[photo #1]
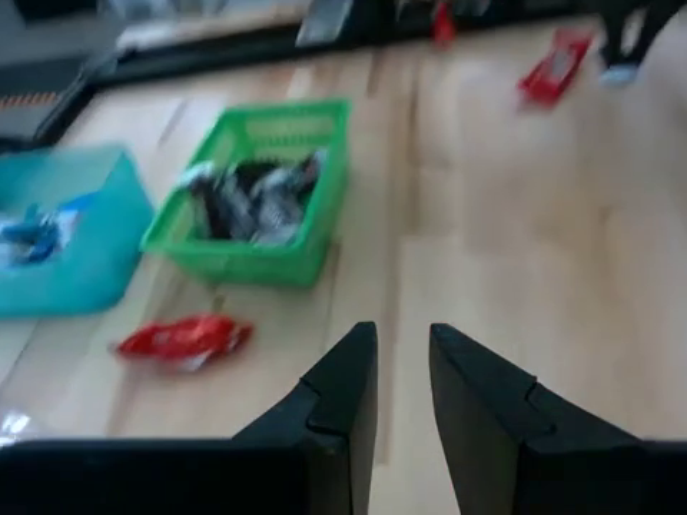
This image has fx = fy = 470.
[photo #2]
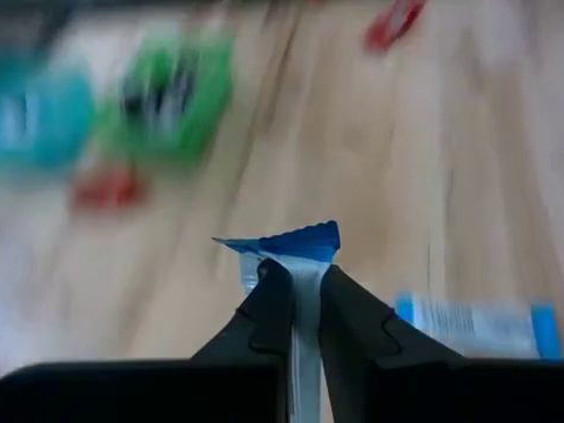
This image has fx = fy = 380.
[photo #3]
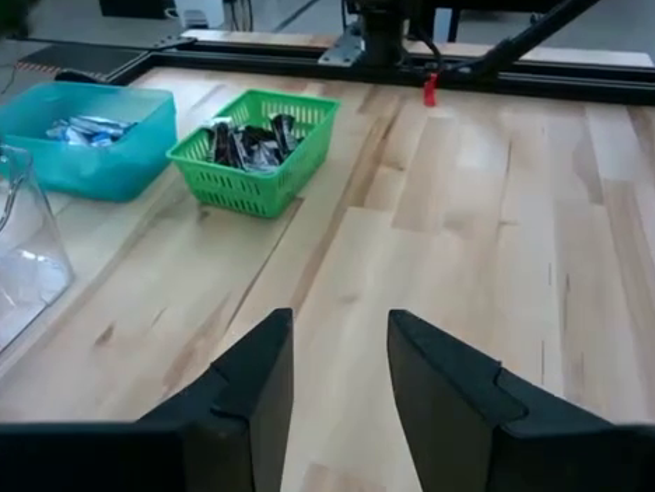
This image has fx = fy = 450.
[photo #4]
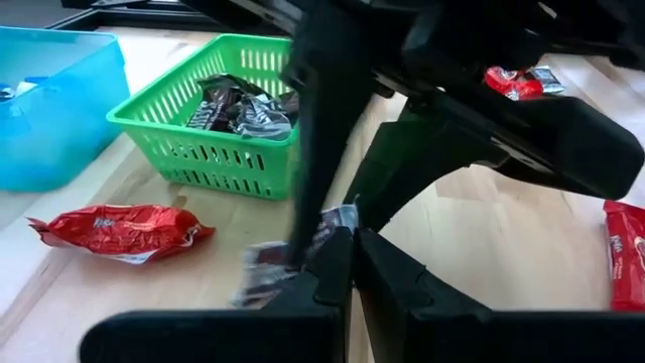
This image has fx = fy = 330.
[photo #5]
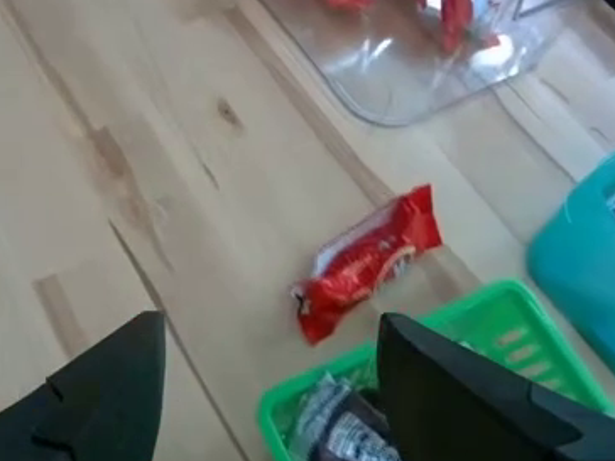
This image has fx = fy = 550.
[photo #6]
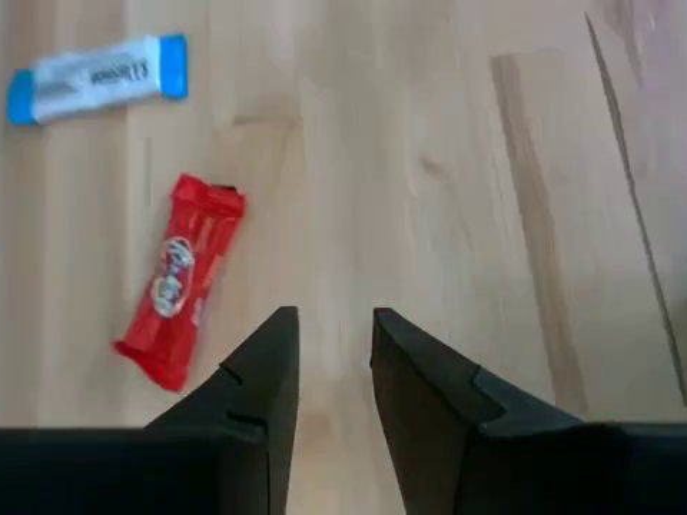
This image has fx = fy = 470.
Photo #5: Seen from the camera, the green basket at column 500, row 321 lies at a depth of nine inches.
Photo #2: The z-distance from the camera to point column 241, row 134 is sixteen inches.
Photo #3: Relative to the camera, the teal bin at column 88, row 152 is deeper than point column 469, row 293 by two inches.
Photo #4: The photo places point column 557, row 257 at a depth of seven inches.
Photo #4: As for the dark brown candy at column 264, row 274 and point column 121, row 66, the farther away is point column 121, row 66.
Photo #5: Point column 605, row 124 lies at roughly fourteen inches from the camera.
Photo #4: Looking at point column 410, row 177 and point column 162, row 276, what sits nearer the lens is point column 410, row 177.
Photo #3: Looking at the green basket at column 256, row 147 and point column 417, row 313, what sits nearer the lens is point column 417, row 313.
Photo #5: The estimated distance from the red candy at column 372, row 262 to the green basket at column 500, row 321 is two inches.
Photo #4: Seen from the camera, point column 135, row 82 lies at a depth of thirteen inches.
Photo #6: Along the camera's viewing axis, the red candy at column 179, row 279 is eight inches out.
